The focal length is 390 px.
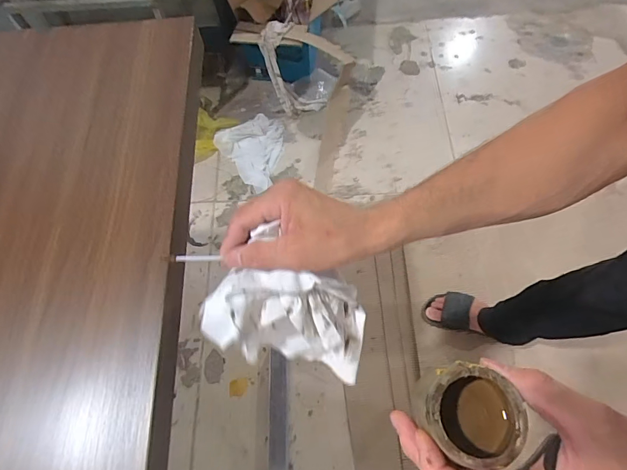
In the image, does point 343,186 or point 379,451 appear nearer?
point 379,451

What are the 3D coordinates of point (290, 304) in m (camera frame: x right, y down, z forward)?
(-0.021, 0.061, 0.345)

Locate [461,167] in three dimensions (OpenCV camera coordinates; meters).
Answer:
(0.127, -0.058, 0.337)

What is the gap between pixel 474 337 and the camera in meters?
1.090

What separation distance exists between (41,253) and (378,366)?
0.845m

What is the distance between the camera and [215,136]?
136.8 centimetres

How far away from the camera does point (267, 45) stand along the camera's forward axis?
121.3 cm

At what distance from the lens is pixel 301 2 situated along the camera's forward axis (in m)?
1.402

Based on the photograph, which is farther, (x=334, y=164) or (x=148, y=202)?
(x=334, y=164)

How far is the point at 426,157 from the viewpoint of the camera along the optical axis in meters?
1.389

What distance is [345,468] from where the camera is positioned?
998 millimetres

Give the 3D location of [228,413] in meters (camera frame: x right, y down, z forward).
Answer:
(-0.236, 0.496, 1.092)

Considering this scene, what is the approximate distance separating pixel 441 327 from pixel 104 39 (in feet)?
3.306

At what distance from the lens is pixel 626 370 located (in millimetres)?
909

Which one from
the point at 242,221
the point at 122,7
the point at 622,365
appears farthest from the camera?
the point at 122,7

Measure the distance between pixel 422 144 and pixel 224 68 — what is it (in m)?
0.820

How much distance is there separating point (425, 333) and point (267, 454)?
531 mm

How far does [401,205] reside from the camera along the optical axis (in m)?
0.328

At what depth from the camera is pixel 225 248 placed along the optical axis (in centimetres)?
33.6

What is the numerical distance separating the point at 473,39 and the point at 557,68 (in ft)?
1.154

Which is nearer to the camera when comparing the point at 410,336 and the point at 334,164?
the point at 410,336

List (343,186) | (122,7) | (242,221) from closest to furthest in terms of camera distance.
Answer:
1. (242,221)
2. (122,7)
3. (343,186)

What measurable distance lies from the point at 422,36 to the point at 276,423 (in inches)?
61.83
